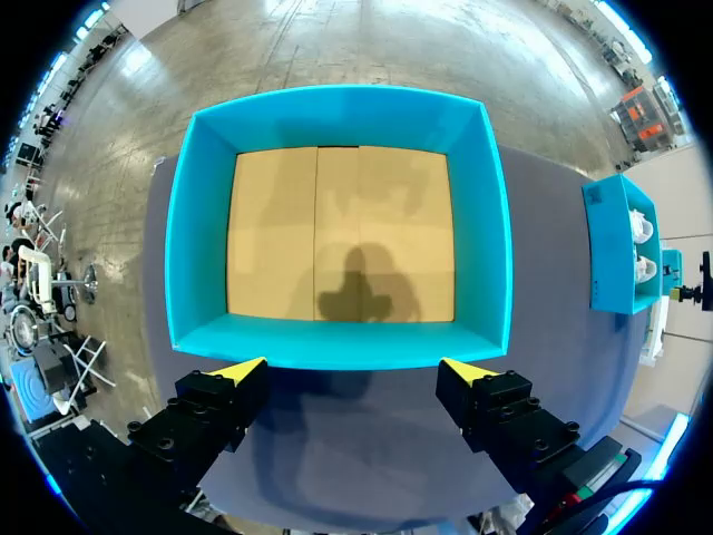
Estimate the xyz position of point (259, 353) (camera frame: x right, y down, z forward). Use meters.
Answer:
(-0.095, 0.080, 0.210)

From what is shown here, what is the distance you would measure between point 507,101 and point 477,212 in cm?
166.7

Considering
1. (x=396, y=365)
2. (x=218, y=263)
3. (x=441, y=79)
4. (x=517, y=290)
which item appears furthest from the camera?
(x=441, y=79)

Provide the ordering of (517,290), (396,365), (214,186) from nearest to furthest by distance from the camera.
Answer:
(396,365) → (214,186) → (517,290)

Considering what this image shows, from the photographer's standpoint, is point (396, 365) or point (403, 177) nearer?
point (396, 365)

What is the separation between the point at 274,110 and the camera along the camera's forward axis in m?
0.238

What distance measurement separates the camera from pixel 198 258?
261mm

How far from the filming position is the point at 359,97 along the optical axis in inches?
8.78

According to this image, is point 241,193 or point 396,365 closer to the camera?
point 396,365

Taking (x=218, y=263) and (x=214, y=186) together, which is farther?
(x=218, y=263)

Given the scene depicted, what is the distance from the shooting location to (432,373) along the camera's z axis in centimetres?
34.3

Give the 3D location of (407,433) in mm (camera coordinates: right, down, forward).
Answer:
(93, 284, 342)

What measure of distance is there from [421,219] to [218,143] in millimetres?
332

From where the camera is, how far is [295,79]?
42.51 inches

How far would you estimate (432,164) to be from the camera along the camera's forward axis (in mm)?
338

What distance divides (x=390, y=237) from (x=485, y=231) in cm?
13.8

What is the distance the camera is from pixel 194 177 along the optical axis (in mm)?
232

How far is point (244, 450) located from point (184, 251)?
1.325 feet

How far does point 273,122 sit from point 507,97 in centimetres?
179.3

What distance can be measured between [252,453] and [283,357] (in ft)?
1.118

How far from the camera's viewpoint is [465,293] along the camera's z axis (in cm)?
30.6

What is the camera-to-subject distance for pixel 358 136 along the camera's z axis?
12.24 inches

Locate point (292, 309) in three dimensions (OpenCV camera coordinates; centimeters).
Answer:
(-9.2, 5.4, 33.8)
